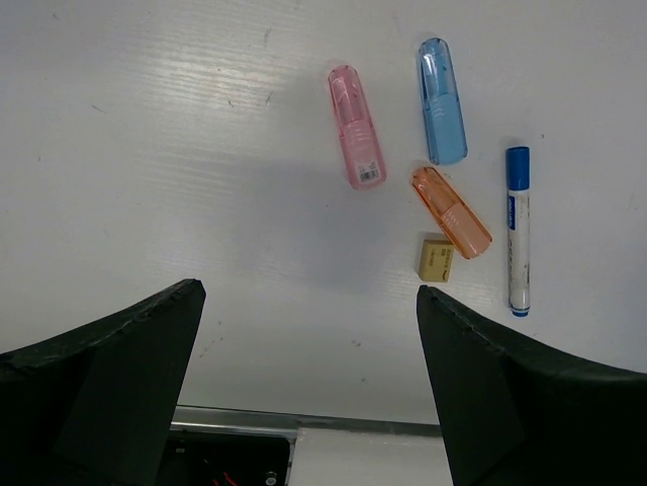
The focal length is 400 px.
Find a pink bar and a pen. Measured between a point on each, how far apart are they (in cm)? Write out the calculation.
Pink bar: pixel (360, 147), depth ≈ 27.9 cm
Pen: pixel (518, 156), depth ≈ 29.2 cm
Gap in the image plane ≈ 11.8 cm
Depth gap = 29.2 - 27.9 = 1.3 cm
Straight-line distance = √(gap in the image plane² + depth gap²) = √(11.8² + 1.3²) = 11.9 cm
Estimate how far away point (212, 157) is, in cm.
28.4
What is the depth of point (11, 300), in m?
0.309
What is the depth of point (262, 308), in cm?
32.8
